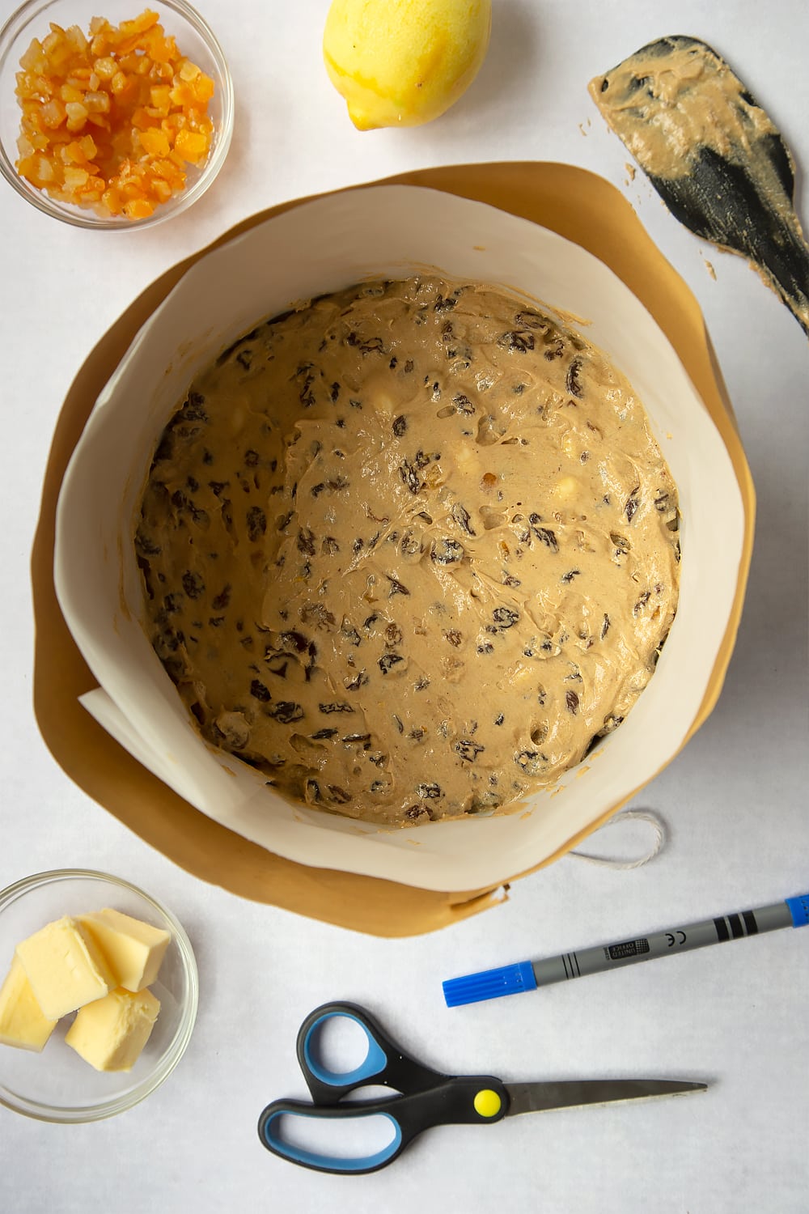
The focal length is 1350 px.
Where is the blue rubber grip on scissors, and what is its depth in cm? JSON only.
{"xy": [315, 1156], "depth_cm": 52.9}
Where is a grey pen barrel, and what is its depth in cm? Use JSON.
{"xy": [661, 944], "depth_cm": 51.6}
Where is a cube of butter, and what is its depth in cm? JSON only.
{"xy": [65, 966], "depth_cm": 51.3}
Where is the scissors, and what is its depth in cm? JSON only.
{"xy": [422, 1094], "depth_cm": 52.5}
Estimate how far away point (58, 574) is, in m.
0.397
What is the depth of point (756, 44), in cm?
51.8
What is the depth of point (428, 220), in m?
0.419
